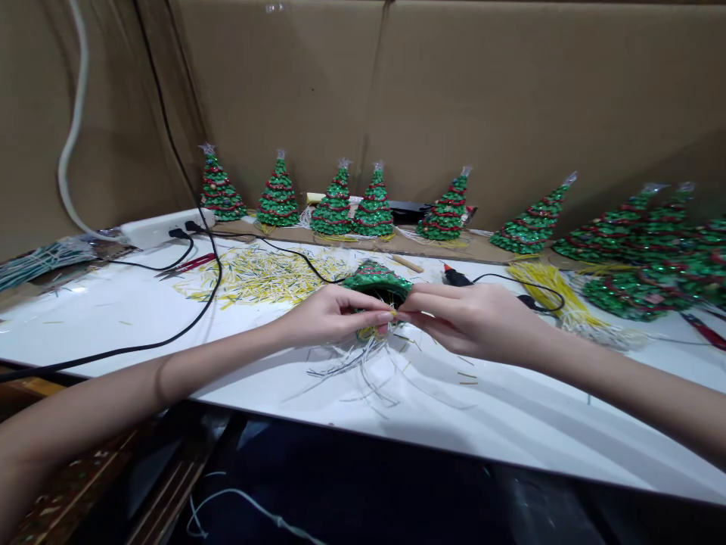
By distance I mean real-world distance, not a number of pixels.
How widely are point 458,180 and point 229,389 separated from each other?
59.1cm

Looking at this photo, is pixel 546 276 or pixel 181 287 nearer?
pixel 181 287

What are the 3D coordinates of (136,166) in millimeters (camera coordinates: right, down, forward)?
(-384, -239, 353)

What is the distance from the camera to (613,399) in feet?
0.597

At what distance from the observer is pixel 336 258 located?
1.511ft

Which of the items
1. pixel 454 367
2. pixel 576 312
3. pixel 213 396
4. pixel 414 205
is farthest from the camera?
pixel 414 205

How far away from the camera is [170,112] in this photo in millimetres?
399

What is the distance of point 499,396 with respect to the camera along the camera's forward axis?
263 mm

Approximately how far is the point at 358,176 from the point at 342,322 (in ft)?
1.577

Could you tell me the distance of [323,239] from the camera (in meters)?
0.511

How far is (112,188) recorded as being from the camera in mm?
327

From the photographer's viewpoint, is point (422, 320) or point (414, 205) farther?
point (414, 205)

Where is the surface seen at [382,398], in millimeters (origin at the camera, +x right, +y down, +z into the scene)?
(17, 166, 237)

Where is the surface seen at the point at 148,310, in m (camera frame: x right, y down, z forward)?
(-0.284, 0.068, 0.276)

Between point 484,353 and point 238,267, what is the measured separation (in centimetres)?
37.5

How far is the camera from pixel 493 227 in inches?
25.39

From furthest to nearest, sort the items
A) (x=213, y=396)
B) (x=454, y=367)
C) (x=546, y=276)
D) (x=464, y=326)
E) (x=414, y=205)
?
(x=414, y=205) > (x=546, y=276) > (x=454, y=367) > (x=213, y=396) > (x=464, y=326)

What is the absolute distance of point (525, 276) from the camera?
1.533 ft

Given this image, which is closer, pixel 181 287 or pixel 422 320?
pixel 422 320

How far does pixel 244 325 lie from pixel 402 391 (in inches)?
8.16

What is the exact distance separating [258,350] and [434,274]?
357 mm

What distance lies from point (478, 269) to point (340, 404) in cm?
40.6

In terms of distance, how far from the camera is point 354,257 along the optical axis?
0.476m
